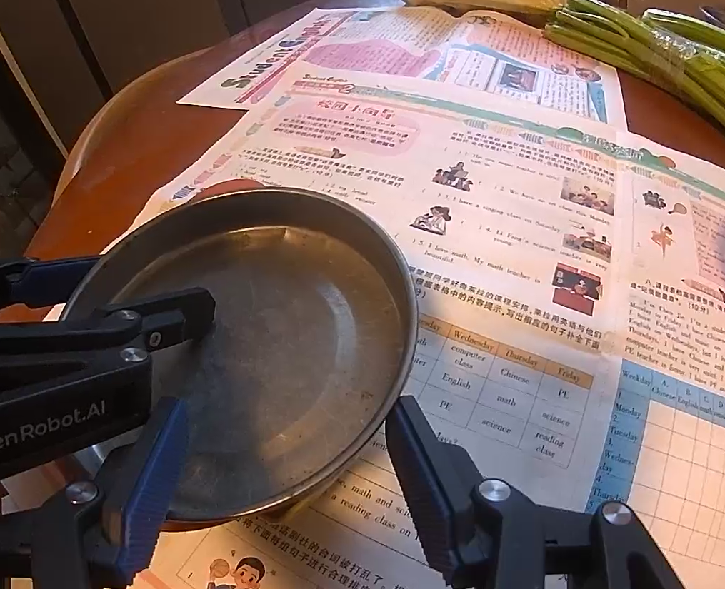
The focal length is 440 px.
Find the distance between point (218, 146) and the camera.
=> Around 0.295 m.
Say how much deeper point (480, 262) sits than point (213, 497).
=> 0.089 m farther.
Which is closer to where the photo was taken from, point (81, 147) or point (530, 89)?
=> Point (530, 89) sits closer.
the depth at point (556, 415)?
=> About 0.159 m.
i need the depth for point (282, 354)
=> It's about 0.155 m away.
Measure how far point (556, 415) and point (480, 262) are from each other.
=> 0.083 m or so.
